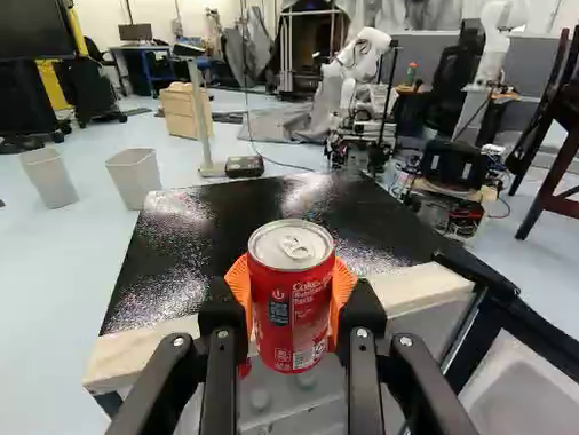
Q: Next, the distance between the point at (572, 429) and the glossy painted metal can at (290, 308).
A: 0.349 m
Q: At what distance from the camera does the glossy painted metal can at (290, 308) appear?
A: 0.172 m
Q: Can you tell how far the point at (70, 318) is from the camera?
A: 1.221 m
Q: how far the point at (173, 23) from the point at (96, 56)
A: 2.080 m
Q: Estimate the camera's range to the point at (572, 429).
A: 0.262 m
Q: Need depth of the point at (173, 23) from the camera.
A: 6.576 m
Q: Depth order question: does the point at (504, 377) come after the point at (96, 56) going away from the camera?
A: no
